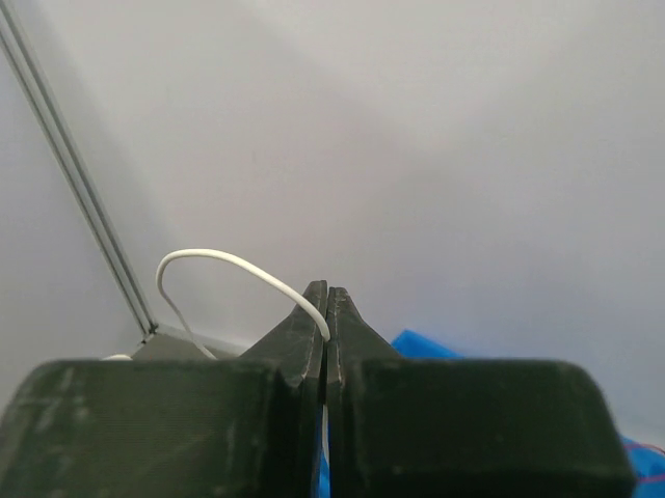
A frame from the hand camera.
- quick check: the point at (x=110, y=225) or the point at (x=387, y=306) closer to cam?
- The point at (x=387, y=306)
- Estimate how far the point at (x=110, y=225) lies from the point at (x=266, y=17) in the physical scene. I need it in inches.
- Approximately 20.9 inches
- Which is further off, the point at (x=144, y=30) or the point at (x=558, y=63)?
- The point at (x=144, y=30)
